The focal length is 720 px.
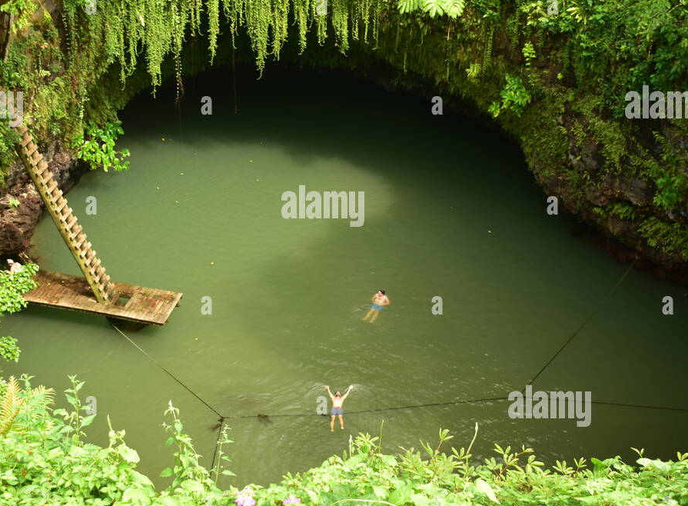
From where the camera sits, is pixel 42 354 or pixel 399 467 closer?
pixel 399 467

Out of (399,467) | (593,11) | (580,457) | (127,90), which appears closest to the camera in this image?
(399,467)

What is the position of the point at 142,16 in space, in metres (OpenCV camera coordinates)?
(-3.39, -3.97, 11.90)

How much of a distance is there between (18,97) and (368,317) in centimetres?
608

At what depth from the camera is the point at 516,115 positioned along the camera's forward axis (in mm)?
12717

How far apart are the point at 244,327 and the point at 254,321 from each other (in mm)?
176

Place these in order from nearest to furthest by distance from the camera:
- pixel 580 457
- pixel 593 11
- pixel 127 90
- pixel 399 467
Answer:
pixel 399 467 → pixel 580 457 → pixel 593 11 → pixel 127 90

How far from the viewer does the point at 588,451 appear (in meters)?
9.02

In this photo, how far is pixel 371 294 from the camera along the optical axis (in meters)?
10.8

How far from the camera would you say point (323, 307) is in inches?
418

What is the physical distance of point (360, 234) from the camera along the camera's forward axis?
11916mm

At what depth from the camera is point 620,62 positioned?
1064 centimetres

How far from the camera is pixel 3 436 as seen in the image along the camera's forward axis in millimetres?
4971

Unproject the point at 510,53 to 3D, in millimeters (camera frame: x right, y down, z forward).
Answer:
(2792, -3360, 12117)

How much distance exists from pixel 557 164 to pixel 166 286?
6739 millimetres

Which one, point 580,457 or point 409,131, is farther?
point 409,131

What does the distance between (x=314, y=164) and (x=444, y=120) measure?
316 cm

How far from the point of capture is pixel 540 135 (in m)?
12.3

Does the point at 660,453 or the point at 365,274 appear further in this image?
the point at 365,274

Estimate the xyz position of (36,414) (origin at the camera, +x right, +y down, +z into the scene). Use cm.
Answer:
(-255, 133, 589)

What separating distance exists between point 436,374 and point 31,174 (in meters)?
6.15

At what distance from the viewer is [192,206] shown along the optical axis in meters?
12.3

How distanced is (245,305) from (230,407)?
1.87 metres
